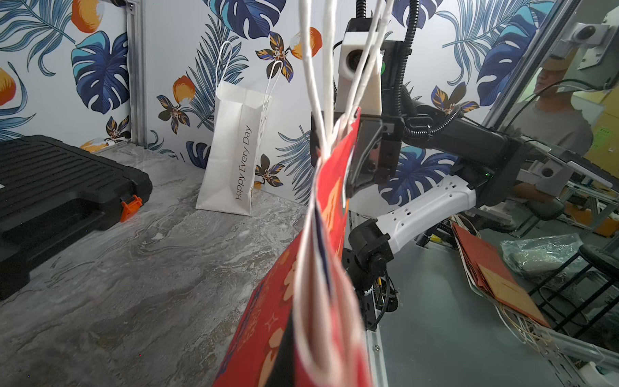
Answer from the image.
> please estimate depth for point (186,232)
Roughly 20.4 inches
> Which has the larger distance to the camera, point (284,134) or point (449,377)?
Point (284,134)
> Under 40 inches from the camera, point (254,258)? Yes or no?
Yes
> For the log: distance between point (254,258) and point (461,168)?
Roughly 18.2 inches
